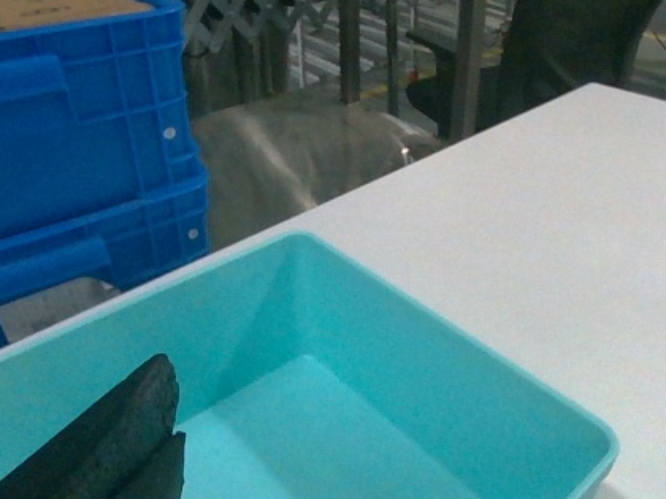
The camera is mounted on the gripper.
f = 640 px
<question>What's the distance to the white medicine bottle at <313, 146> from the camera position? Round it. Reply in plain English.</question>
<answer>I can't see the white medicine bottle here.</answer>
